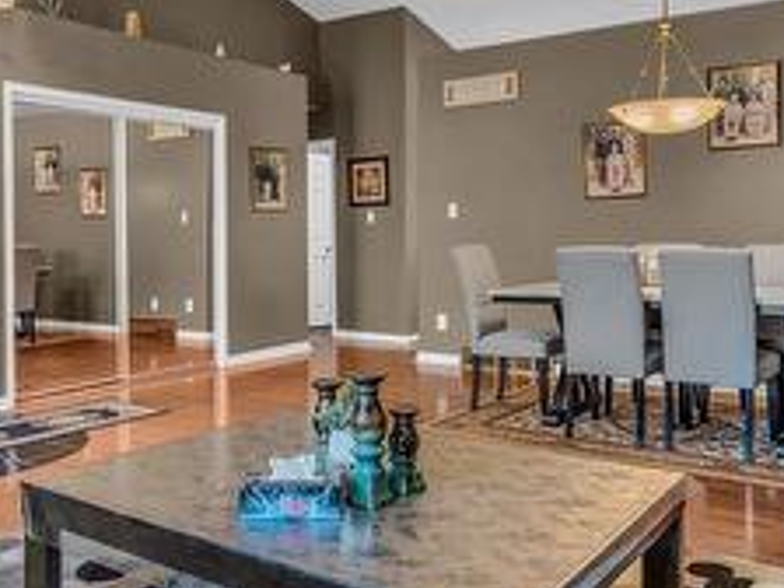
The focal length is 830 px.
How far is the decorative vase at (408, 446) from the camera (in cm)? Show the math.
Endpoints: (403, 406), (406, 498)
Physical span ≈ 22.3 cm
Span in the image = sqrt((406 - 403)^2 + (498 - 406)^2) = 92 px
Distance = focal length * physical span / span in the image = 830 * 22.3 / 92 = 201.2 cm
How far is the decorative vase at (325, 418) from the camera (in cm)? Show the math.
Endpoints: (326, 376), (323, 472)
Physical span ≈ 23.1 cm
Span in the image = sqrt((326 - 323)^2 + (472 - 376)^2) = 96 px
Distance = focal length * physical span / span in the image = 830 * 23.1 / 96 = 199.7 cm
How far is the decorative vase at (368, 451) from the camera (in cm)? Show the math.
Endpoints: (368, 375), (368, 509)
Physical span ≈ 30.4 cm
Span in the image = 509 - 375 = 134 px
Distance = focal length * physical span / span in the image = 830 * 30.4 / 134 = 188.3 cm
